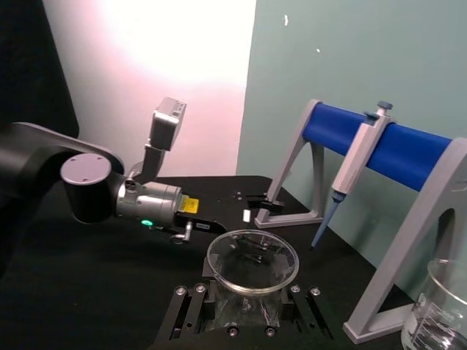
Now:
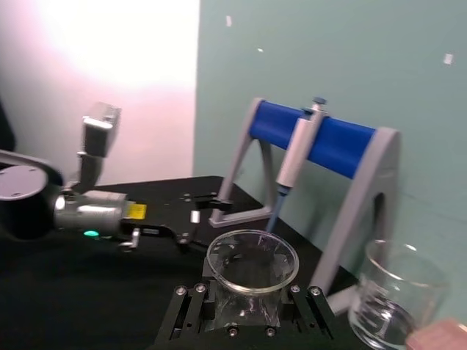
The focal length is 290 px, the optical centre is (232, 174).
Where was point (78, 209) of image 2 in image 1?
[138, 198]
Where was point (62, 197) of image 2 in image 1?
[123, 186]
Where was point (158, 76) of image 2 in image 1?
[210, 74]
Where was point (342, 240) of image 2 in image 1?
[402, 255]
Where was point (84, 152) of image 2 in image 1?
[149, 144]
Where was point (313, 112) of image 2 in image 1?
[378, 117]
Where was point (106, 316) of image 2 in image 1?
[155, 304]
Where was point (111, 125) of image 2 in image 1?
[177, 120]
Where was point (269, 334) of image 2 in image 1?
on the gripper
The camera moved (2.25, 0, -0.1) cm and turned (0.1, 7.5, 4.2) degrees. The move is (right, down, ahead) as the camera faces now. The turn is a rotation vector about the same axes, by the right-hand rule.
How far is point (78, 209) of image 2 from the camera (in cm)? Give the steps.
In image 1: (138, 198)
Lens distortion: small
Without the rotation = (138, 198) rotated by (-0.1, -7.5, -4.2) degrees = (96, 208)
Shift in x = 96 - 78 = 18 px
Pixels from centre = 96 - 232 = -136 px
Depth = (focal length * move right - pixels from centre * move ahead) / shift = (290 * 2.25 - (-136) * (-0.1)) / 18 = (652.5 - 13.6) / 18 = 638.9 / 18 = 35.5 cm
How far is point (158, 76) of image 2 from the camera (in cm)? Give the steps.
In image 1: (210, 74)
Lens distortion: small
Without the rotation = (210, 74) rotated by (-0.1, -7.5, -4.2) degrees = (164, 76)
Shift in x = 164 - 158 = 6 px, too small to triangulate
Estimated depth: about 99.9 cm
